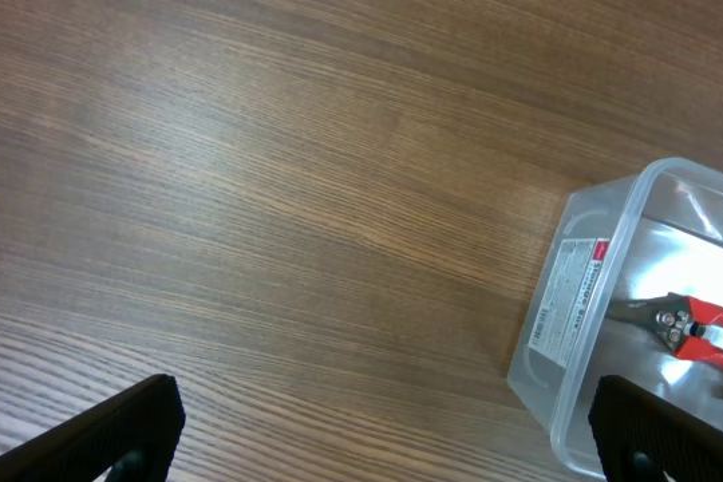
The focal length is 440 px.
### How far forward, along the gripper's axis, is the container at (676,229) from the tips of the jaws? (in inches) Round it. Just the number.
10

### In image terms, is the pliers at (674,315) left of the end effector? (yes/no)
no

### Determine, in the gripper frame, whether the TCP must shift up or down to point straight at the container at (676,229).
down

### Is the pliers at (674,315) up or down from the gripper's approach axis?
down

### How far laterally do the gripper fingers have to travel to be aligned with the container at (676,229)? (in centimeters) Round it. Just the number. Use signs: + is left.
-23

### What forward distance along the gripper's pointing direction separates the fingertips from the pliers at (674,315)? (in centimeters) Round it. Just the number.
21

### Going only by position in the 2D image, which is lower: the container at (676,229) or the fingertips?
the fingertips

